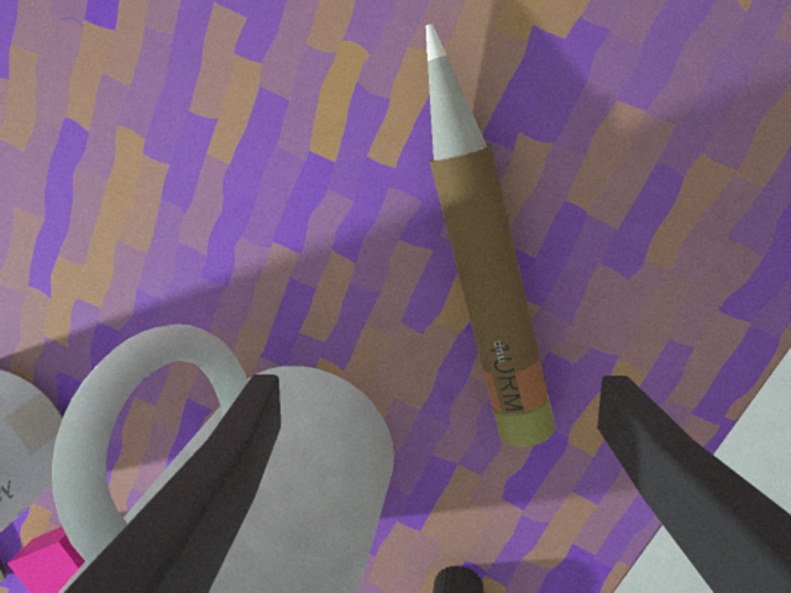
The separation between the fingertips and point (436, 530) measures eleven centimetres.
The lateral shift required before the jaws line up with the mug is three centimetres to the left.
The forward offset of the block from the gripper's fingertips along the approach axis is eight centimetres.
